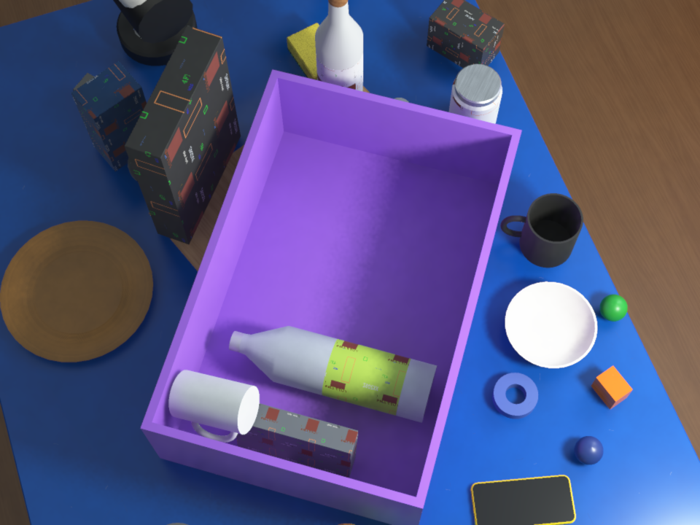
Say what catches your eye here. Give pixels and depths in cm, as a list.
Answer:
- box (111, 111): 178.8 cm

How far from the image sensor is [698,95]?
2839mm

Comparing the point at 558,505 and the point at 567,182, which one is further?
the point at 567,182

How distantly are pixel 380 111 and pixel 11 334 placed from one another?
0.679 m

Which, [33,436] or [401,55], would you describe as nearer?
[33,436]

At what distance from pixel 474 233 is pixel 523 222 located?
84 mm

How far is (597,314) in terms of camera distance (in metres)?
1.823

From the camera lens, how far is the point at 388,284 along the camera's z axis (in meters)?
1.842

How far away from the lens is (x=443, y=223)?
1.884 m

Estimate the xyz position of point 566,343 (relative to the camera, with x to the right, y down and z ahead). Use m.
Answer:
(0.339, 0.127, 1.800)

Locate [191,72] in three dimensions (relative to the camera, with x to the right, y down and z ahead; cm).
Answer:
(-22.9, -27.4, 166.0)

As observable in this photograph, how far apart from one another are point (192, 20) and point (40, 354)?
25.18 inches

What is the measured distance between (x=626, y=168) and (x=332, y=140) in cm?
107.8

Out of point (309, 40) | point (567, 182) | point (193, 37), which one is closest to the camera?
point (193, 37)

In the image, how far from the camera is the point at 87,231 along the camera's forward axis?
187.2 cm

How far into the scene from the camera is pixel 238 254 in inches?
72.81

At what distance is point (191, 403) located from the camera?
1607mm

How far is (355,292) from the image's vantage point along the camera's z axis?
1.837 metres
